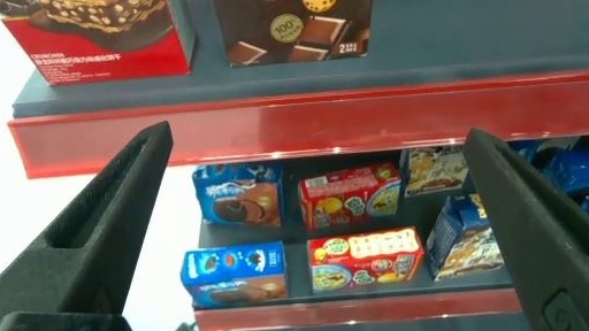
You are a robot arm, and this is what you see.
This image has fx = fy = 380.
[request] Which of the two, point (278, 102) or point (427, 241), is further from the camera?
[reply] point (427, 241)
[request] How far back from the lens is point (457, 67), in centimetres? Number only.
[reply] 21.7
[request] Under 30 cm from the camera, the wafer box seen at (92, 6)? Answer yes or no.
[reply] Yes.
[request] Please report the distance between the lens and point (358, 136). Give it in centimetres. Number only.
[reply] 22.2
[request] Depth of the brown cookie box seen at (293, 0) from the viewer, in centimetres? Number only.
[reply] 18.9
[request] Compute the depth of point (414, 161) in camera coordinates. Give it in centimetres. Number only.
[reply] 53.1
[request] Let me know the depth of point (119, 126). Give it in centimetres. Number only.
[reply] 20.8
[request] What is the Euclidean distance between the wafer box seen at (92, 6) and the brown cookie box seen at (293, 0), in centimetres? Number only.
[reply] 10.1
